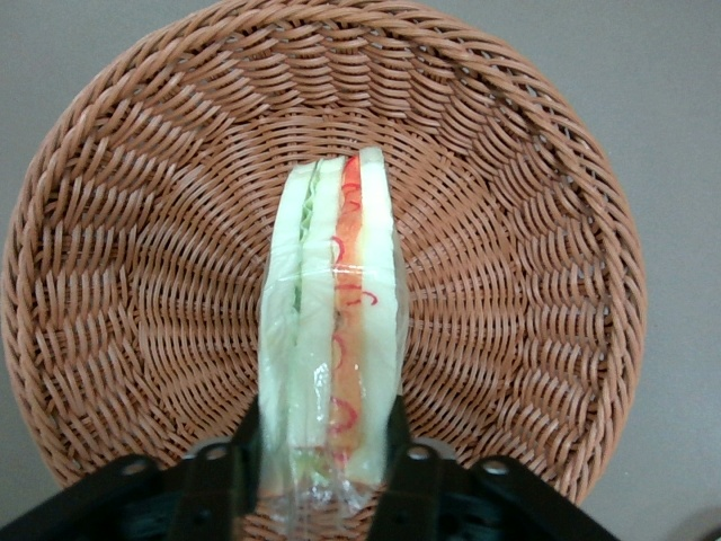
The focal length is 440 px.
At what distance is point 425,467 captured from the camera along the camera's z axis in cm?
11.0

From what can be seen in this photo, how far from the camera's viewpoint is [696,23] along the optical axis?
231 millimetres

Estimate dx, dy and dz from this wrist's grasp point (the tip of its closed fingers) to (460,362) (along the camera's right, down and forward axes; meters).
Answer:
(0.065, -0.006, 0.075)

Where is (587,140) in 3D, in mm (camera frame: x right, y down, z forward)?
(94, -57, 182)

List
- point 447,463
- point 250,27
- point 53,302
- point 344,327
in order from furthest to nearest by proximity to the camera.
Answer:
point 53,302, point 250,27, point 344,327, point 447,463

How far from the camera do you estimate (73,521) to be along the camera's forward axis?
0.091m

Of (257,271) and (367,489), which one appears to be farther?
(257,271)

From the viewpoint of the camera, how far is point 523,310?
0.236 m

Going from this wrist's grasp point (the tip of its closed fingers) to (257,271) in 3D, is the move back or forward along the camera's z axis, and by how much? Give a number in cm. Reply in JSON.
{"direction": "forward", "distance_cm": 7.5}

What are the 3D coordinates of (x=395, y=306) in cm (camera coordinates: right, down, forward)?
(1.1, 1.0, 15.3)

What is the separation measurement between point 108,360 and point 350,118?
0.602 ft

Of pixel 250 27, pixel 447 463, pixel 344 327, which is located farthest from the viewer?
pixel 250 27

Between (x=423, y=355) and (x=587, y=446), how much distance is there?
0.088 metres

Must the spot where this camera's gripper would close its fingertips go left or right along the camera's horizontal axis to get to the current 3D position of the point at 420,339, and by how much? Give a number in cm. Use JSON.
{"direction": "right", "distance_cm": 4.3}

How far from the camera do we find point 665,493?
0.259 meters

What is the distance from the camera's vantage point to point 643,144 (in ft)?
0.781

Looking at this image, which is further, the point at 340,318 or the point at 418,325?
the point at 418,325

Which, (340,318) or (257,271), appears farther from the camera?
(257,271)

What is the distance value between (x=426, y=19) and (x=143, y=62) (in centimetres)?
12.1

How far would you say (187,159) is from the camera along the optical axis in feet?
0.757

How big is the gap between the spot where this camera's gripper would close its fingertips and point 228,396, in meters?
0.105

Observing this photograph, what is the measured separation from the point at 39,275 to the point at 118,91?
0.094 meters

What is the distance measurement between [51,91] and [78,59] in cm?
2.4

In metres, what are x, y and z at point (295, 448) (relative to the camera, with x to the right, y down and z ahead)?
(-0.021, 0.053, 0.135)

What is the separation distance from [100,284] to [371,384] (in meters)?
0.169

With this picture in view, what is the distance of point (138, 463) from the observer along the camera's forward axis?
111mm

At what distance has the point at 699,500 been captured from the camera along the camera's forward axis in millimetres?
259
